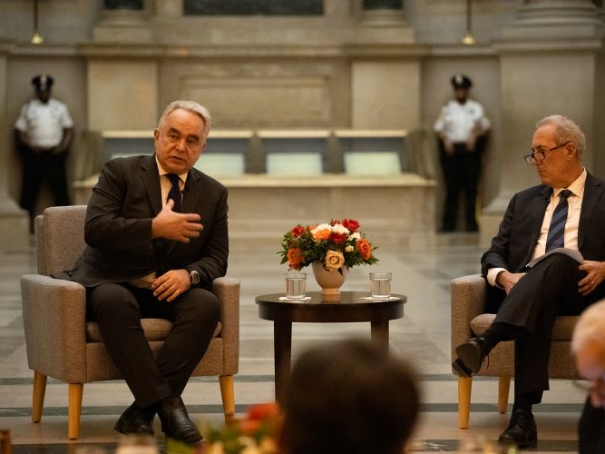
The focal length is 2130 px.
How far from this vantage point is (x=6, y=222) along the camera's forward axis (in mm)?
24209

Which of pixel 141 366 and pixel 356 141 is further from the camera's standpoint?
pixel 356 141

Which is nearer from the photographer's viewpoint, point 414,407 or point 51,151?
point 414,407

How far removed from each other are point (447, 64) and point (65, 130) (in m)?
4.94

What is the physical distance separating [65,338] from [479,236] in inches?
683

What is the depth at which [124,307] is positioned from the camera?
26.3ft

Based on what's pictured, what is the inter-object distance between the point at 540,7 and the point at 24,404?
587 inches

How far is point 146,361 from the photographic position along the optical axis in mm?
7944

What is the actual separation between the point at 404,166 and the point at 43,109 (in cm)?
430

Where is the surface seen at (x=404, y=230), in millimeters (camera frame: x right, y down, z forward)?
(1130, 35, 23653)

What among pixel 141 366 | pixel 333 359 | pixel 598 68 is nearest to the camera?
pixel 333 359

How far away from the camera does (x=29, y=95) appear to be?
26176 mm

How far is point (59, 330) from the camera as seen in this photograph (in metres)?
8.11

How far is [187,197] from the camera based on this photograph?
8681mm

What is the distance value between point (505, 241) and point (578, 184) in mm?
417

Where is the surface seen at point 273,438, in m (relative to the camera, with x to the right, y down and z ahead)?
(-0.05, 0.33, 3.35)

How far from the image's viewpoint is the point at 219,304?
8.47 m

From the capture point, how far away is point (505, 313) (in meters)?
8.06

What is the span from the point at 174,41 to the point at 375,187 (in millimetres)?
4267

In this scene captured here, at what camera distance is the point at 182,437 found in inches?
307

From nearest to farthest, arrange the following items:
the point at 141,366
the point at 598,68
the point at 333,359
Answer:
the point at 333,359
the point at 141,366
the point at 598,68

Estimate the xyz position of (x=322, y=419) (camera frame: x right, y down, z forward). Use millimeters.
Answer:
(26, 251, 2776)

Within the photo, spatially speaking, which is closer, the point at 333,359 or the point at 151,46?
the point at 333,359
